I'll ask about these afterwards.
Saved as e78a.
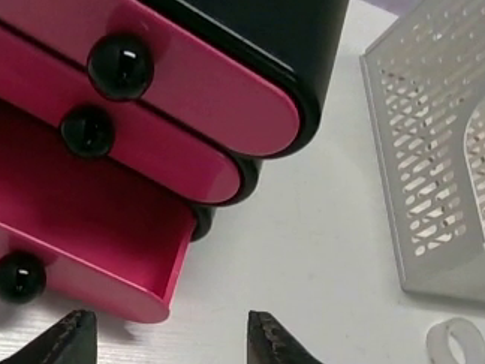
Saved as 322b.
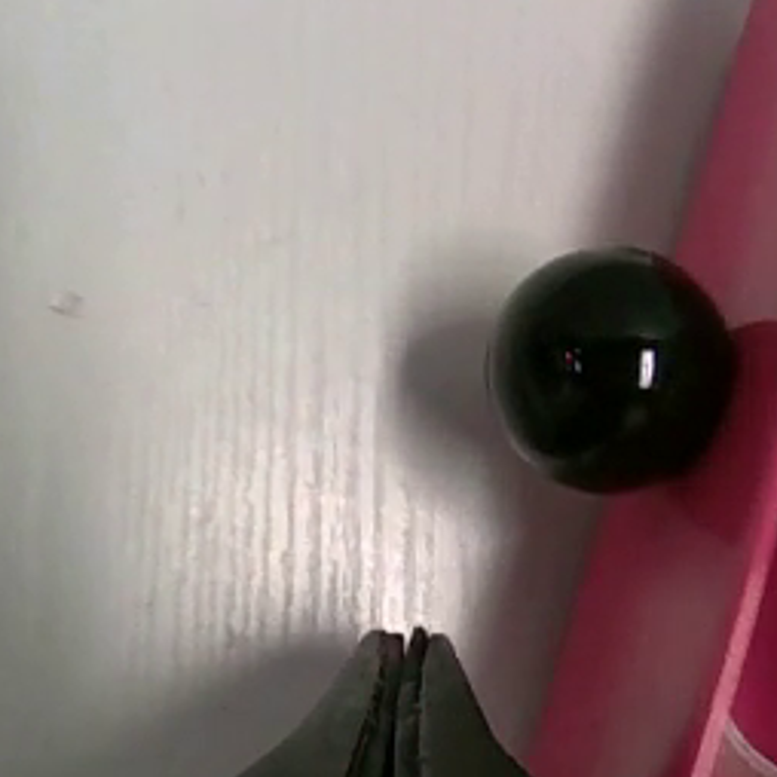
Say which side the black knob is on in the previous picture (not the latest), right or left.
Left.

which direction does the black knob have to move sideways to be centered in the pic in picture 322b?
Left.

